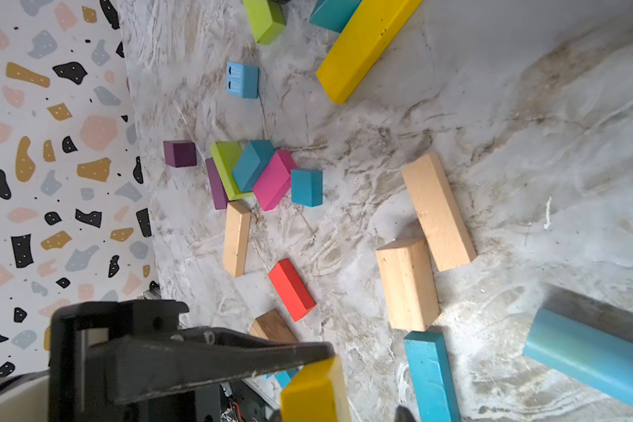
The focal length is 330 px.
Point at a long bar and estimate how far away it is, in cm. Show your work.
Location: (368, 29)
Edges: (349, 21), (388, 46)
Apparent size = √((388 − 349)² + (46 − 21)²) = 46 px
Actual size ≈ 3.4 cm
Depth = focal length × actual size / apparent size = 330 × 3.4 / 46 = 24.4 cm
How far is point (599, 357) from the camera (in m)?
0.173
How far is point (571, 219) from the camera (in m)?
0.189
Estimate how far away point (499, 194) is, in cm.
21.1
